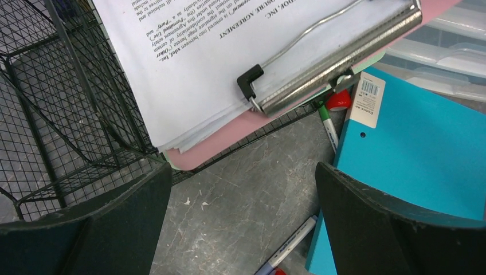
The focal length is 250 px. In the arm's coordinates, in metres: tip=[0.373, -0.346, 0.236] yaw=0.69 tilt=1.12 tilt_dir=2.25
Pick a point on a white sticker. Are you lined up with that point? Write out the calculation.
White sticker: pixel (363, 113)
Spot straight below the gripper: (243, 185)
Gap right in the image: about 0.175 m
Gap up in the image: about 0.101 m
Image right, in the arm's axes = (cos(yaw), sin(yaw)) = (cos(0.69), sin(0.69)) = (0.771, 0.637)
Image up, in the arm's axes = (-sin(yaw), cos(yaw)) = (-0.637, 0.771)
Move = gap right * image right + gap up * image up = 0.175 * (0.771, 0.637) + 0.101 * (-0.637, 0.771) = (0.071, 0.189) m
Goal = tip + move = (0.373, -0.346) + (0.071, 0.189) = (0.444, -0.157) m
Length of the move = sqrt(0.071^2 + 0.189^2) = 0.202 m
Lined up (within 0.02 m)? 0.202 >= 0.02, so no
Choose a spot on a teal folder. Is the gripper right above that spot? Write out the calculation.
Teal folder: pixel (417, 157)
Spot straight below the gripper: (243, 185)
Gap right in the image: about 0.254 m
Gap up in the image: about 0.036 m
Image right, in the arm's axes = (cos(yaw), sin(yaw)) = (cos(0.69), sin(0.69)) = (0.771, 0.637)
Image up, in the arm's axes = (-sin(yaw), cos(yaw)) = (-0.637, 0.771)
Move = gap right * image right + gap up * image up = 0.254 * (0.771, 0.637) + 0.036 * (-0.637, 0.771) = (0.173, 0.190) m
Goal = tip + move = (0.373, -0.346) + (0.173, 0.190) = (0.546, -0.156) m
Length of the move = sqrt(0.173^2 + 0.190^2) = 0.257 m
Lined up (within 0.02 m)? 0.257 >= 0.02, so no
